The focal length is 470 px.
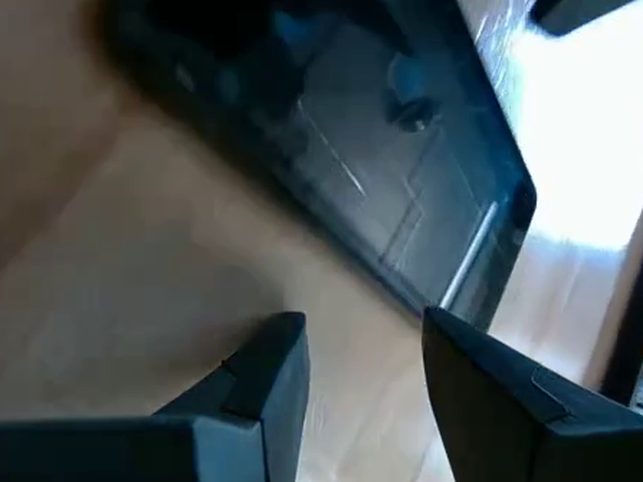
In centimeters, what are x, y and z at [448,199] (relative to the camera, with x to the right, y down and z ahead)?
(3.9, -1.3, 14.1)

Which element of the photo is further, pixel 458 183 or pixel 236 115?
pixel 458 183

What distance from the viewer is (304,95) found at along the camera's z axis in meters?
0.100

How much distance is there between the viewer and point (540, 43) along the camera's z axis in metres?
0.165

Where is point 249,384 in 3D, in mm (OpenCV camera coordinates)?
(-10, 21, 67)

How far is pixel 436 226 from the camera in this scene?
140 mm

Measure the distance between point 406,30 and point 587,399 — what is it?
0.308ft

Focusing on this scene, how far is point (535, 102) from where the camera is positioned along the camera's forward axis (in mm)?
170

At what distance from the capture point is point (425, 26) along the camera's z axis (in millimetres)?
122

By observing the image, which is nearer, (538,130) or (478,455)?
(478,455)

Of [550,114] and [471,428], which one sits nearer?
[471,428]

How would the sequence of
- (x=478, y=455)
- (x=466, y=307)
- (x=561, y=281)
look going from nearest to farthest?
(x=478, y=455)
(x=466, y=307)
(x=561, y=281)

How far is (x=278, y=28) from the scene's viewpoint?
94 mm

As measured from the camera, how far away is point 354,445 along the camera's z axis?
131 mm

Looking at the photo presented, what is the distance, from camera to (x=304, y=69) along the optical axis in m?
0.099

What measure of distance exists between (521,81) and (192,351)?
0.140 meters

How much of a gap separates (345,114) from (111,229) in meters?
0.058

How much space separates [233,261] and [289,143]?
2.8cm

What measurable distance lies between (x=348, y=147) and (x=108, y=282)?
0.061 m

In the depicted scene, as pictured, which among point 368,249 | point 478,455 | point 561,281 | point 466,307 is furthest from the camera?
point 561,281

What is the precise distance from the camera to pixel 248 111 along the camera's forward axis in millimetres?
92

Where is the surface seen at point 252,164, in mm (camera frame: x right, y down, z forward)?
(-14, -16, 95)
